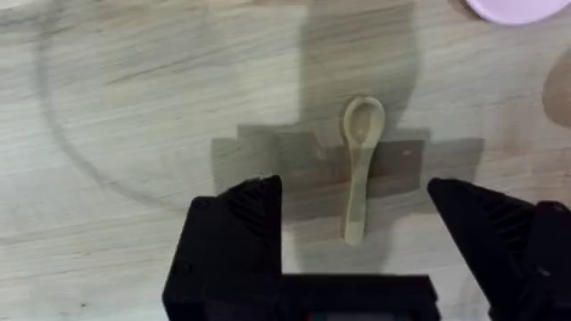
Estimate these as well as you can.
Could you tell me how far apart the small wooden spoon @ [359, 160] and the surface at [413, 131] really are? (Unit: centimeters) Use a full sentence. The segment joining the small wooden spoon @ [359, 160] and the surface at [413, 131] has a length of 3.9 centimeters.
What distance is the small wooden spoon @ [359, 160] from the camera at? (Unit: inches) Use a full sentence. From where the picture was taken, the small wooden spoon @ [359, 160] is about 8.6 inches away.
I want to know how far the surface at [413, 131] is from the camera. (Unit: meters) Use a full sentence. Looking through the camera, the surface at [413, 131] is about 0.211 meters away.
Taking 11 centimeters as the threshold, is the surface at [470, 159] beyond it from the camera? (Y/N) Y
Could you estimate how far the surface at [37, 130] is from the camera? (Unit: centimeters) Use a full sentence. The surface at [37, 130] appears at a camera distance of 20.1 centimeters.
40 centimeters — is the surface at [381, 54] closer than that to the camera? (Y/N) Y
